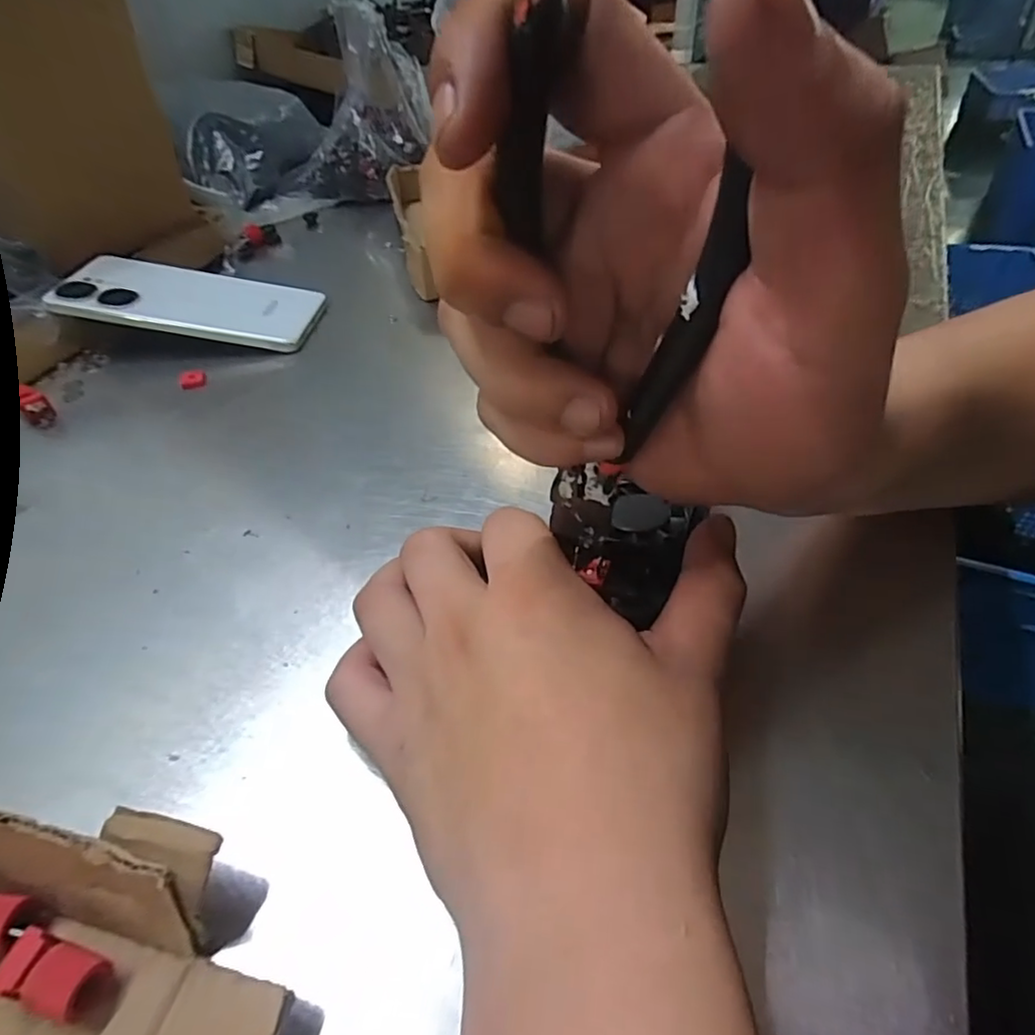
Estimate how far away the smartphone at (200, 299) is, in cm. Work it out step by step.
Edge pixels: (58, 283), (314, 326)
Physical size across the line of sight ~ 17.7 cm
Size in the image = sqrt((314 - 58)**2 + (326 - 283)**2) = 260 px
Focal length ~ 610 px
Depth = focal length * physical size / size in the image = 610 * 17.7 / 260 = 41.5 cm
